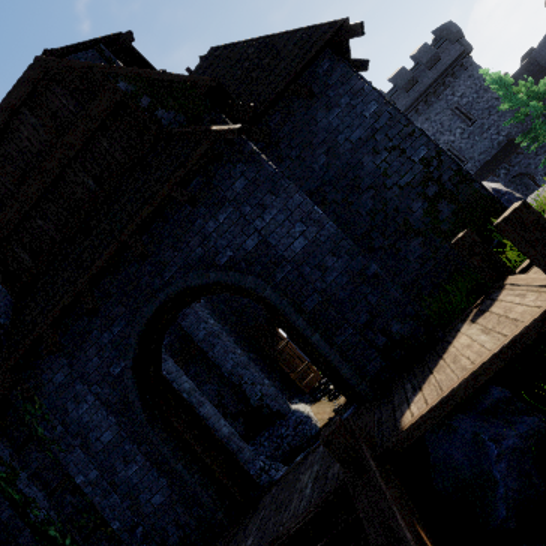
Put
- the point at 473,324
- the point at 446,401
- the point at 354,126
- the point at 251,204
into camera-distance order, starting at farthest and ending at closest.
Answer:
the point at 354,126, the point at 251,204, the point at 473,324, the point at 446,401

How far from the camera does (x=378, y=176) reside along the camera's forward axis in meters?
10.9

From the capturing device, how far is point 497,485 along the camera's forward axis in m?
4.88

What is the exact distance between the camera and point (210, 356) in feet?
56.2

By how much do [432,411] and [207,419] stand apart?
759 centimetres

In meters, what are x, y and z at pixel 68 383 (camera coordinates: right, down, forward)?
(-3.97, 2.13, 9.06)

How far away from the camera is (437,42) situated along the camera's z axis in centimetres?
4129

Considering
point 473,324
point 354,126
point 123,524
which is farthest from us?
point 123,524

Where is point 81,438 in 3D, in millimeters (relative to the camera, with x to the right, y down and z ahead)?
(-3687, 3178, 8992)

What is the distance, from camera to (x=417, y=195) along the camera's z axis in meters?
10.8

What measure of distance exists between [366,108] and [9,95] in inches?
296

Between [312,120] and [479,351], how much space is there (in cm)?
727

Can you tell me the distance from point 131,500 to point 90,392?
2.15m

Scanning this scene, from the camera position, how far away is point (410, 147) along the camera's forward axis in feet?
35.4

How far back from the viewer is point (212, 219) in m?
8.56

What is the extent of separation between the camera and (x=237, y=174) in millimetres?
8416

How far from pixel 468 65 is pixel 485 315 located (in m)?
40.9

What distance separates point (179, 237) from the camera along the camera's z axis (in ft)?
28.5

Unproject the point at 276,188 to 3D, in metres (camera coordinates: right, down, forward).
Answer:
(0.05, -1.46, 8.28)

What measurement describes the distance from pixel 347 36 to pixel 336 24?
35 cm

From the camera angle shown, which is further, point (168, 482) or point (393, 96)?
point (393, 96)

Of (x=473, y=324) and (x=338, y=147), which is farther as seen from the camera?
(x=338, y=147)
